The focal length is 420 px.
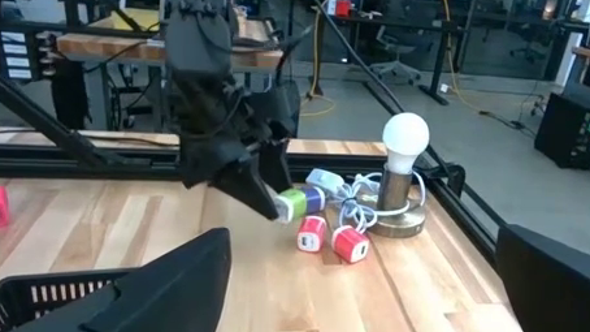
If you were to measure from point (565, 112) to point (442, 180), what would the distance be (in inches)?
125.78

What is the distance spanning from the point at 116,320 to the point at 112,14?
2156mm

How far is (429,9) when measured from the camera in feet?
13.97

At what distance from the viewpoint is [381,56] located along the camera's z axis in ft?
15.82

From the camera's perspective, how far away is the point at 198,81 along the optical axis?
16.57 inches

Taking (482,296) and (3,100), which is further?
(3,100)

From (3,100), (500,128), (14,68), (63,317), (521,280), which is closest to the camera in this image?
(63,317)

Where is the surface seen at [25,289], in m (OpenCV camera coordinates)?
(-0.216, 0.100, 0.358)

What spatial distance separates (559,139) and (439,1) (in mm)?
1899

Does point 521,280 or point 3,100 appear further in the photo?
point 3,100

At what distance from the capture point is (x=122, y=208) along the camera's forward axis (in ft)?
1.86

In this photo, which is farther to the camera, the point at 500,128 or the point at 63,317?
the point at 500,128

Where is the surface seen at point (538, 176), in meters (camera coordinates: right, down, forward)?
(1.805, 0.075, 2.986)

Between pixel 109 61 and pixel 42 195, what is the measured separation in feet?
4.05

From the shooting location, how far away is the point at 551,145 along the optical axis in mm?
3320

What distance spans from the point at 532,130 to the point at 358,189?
3980 mm

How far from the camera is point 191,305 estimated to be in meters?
0.09

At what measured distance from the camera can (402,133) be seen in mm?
520

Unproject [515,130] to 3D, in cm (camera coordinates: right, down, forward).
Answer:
(212.7, -34.2, 393.0)

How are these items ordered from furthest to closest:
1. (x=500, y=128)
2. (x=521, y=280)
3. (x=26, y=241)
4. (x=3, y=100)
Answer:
(x=500, y=128)
(x=3, y=100)
(x=26, y=241)
(x=521, y=280)

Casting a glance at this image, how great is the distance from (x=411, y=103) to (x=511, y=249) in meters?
4.62

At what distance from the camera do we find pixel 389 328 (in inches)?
15.65

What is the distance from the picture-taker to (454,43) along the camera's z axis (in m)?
4.62
